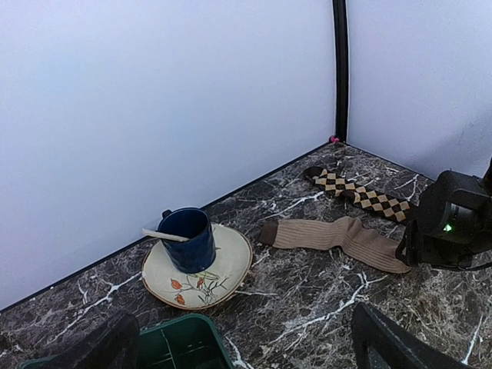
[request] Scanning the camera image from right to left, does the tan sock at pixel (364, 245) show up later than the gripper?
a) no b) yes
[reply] a
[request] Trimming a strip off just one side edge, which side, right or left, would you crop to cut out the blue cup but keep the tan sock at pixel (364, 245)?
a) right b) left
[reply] b
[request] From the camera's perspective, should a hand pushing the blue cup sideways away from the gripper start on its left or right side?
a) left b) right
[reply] b
